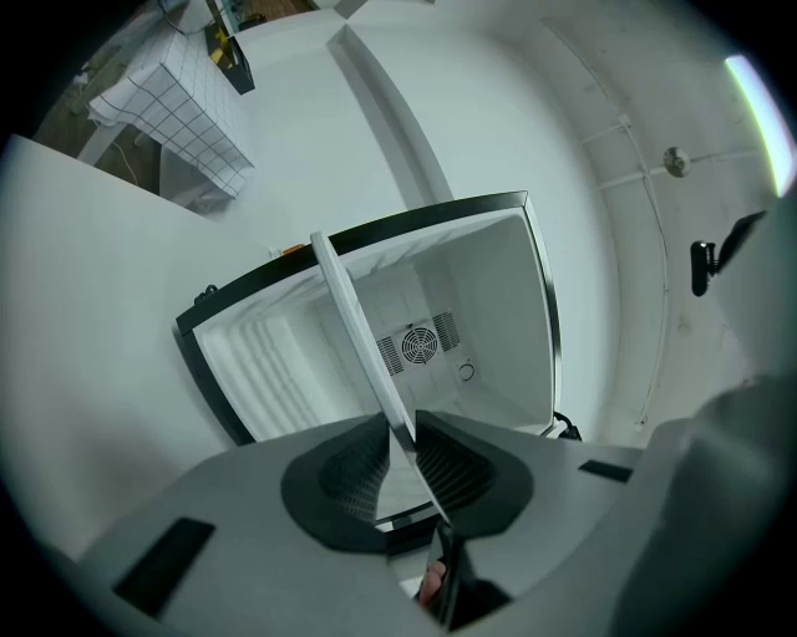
Could you tell me the width of the round fan grille? No need to be exact. Write numbers in words.
Eight centimetres
